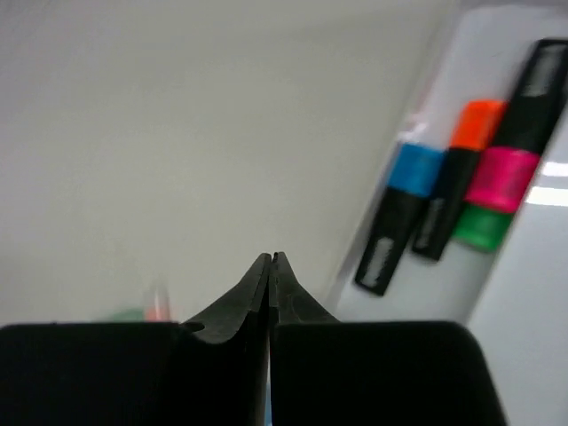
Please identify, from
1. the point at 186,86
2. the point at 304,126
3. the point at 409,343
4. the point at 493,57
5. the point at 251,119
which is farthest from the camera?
the point at 186,86

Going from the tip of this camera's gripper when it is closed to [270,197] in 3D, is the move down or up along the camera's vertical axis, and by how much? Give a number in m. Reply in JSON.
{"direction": "up", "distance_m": 0.034}

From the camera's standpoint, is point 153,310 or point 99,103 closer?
point 153,310

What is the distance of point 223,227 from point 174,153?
0.10 metres

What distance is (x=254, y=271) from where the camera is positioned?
11.9 cm

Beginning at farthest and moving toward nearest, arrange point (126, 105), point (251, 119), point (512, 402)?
point (126, 105), point (251, 119), point (512, 402)

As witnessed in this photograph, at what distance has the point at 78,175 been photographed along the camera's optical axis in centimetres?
40.1

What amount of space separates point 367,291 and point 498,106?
0.464 ft

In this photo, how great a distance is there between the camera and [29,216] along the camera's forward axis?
0.43 m

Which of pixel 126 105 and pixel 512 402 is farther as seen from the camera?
pixel 126 105

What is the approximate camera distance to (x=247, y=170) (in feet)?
1.00

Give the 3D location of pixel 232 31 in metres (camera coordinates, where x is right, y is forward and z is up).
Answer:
(-0.050, 0.331, 0.175)

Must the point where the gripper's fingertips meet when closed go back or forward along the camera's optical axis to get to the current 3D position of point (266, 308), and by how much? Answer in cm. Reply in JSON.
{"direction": "back", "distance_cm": 5.1}

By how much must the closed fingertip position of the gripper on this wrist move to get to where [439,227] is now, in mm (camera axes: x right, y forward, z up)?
(101, 68, 12)

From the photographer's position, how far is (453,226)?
0.706ft

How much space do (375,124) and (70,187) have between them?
0.35 metres

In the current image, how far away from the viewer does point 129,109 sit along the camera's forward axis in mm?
378

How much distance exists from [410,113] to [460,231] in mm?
93

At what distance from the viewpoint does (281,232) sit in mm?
284

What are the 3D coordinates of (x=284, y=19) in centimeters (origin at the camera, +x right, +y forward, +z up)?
(-0.1, 30.8, 17.4)

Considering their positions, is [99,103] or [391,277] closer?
[391,277]

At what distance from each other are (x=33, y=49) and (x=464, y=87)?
0.55 meters

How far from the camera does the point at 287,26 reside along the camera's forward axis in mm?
306

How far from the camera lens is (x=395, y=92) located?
0.850 feet

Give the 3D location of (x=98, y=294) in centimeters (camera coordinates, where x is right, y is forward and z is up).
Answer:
(-19.5, 36.4, -8.2)

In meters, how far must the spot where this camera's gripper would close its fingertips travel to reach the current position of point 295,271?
0.13

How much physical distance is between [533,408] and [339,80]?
25.2 centimetres
